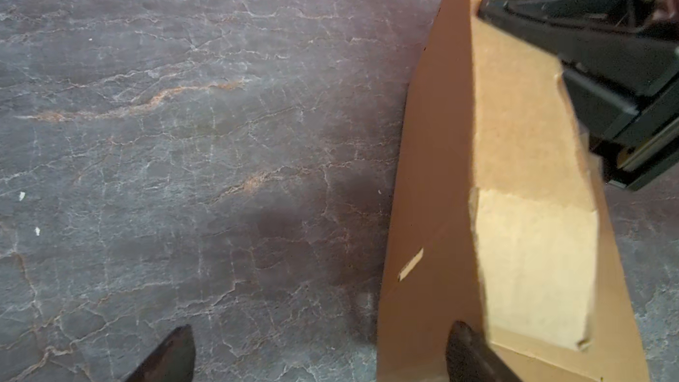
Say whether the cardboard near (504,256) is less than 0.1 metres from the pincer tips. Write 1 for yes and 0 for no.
1
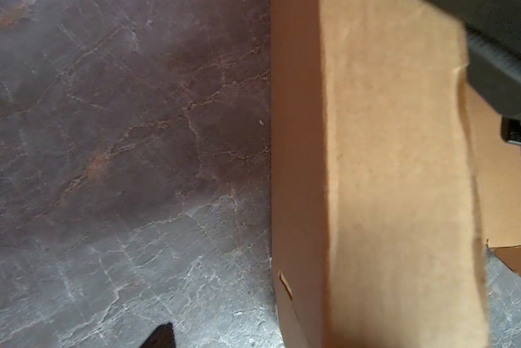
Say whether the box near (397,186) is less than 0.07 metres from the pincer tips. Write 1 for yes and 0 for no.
1
